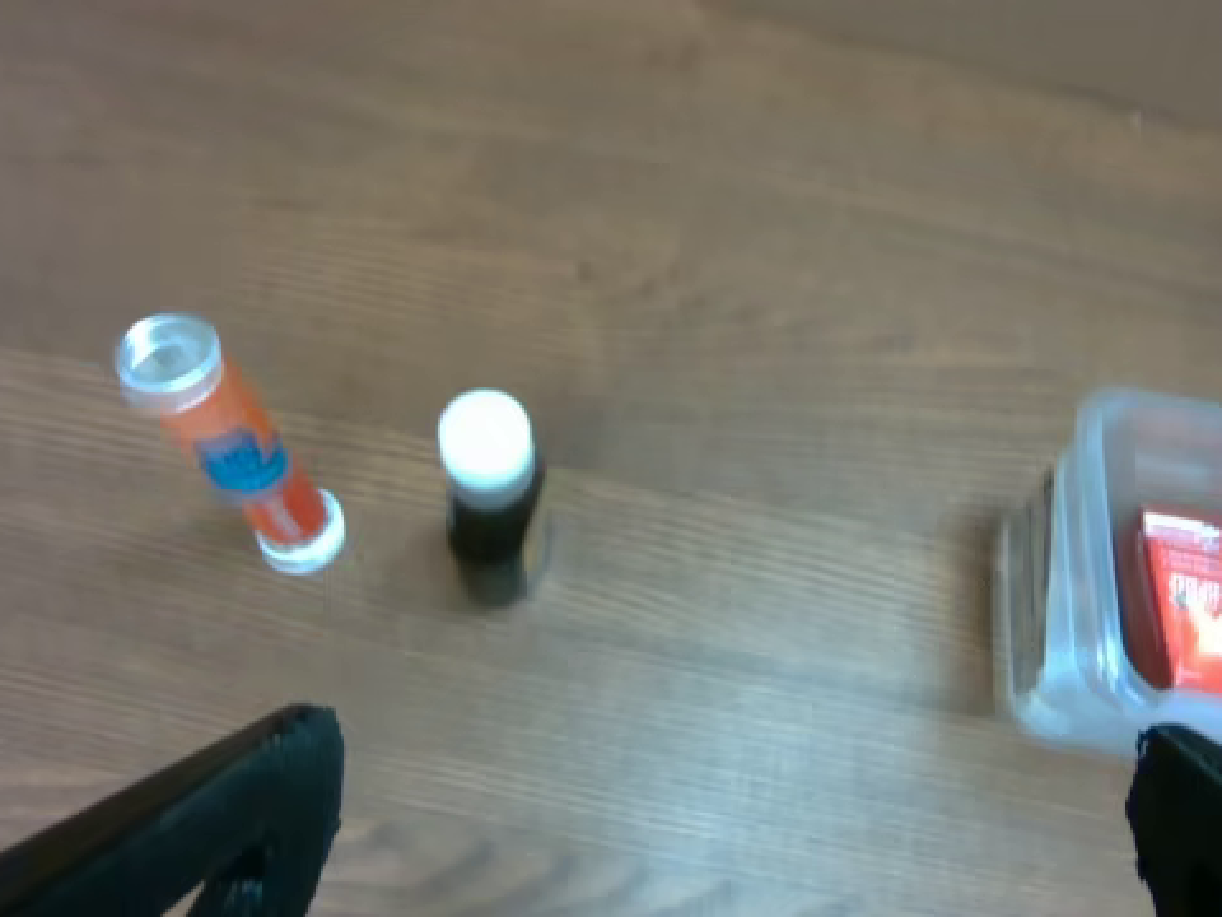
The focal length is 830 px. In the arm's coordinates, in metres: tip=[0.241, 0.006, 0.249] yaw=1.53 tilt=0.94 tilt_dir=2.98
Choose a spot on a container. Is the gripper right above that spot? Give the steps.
Container: pixel (1185, 454)
Where the gripper would land: (620, 841)
Error right in the image ≈ 0.234 m
Error up in the image ≈ 0.157 m
Image right, in the arm's axes = (cos(yaw), sin(yaw)) = (cos(1.53), sin(1.53)) = (0.041, 0.999)
Image up, in the arm's axes = (-sin(yaw), cos(yaw)) = (-0.999, 0.041)
Move = error right × image right + error up × image up = 0.234 × (0.041, 0.999) + 0.157 × (-0.999, 0.041) = (-0.147, 0.240) m
Target = tip + move = (0.241, 0.006) + (-0.147, 0.240) = (0.094, 0.246) m
Length of the move = √((-0.147)² + 0.240²) = 0.281 m
Lined up (within 0.02 m)? 0.281 ≥ 0.02, so no
